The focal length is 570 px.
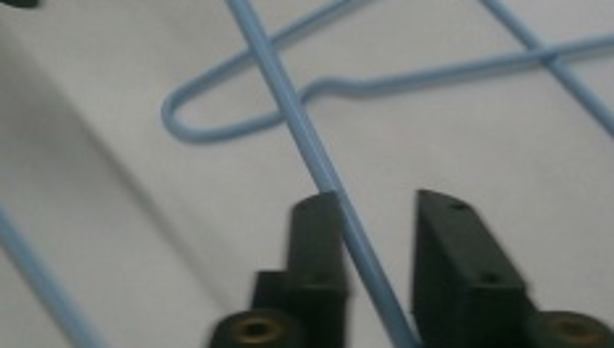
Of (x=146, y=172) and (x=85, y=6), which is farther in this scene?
(x=85, y=6)

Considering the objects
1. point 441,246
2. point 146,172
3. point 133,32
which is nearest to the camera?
point 441,246

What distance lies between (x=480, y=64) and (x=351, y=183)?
0.07 metres

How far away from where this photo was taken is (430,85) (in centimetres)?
23.9

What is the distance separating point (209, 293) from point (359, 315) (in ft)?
0.19

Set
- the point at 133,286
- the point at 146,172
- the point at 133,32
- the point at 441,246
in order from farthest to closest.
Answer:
the point at 133,32 → the point at 146,172 → the point at 133,286 → the point at 441,246

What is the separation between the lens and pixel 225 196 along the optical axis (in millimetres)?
233

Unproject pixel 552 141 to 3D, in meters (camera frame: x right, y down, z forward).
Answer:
(0.092, -0.012, 0.213)

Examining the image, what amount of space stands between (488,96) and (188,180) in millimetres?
127

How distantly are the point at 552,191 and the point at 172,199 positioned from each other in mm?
148

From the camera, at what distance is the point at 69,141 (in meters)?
0.27

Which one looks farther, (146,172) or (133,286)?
(146,172)

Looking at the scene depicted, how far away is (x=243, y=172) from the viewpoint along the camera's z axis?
237mm

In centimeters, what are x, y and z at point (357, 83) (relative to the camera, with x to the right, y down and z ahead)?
(2.1, -3.8, 24.6)

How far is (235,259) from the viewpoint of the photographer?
0.22 metres

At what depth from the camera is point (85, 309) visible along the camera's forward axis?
0.722ft

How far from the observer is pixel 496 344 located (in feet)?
0.24

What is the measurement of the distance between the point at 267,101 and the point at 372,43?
0.05 m

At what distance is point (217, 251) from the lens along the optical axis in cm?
22.0

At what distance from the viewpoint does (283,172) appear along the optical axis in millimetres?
233

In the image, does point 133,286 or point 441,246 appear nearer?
point 441,246

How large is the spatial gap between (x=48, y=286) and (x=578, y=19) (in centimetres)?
24.3

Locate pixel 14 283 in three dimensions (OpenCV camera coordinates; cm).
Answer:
(-11.9, 4.5, 23.4)
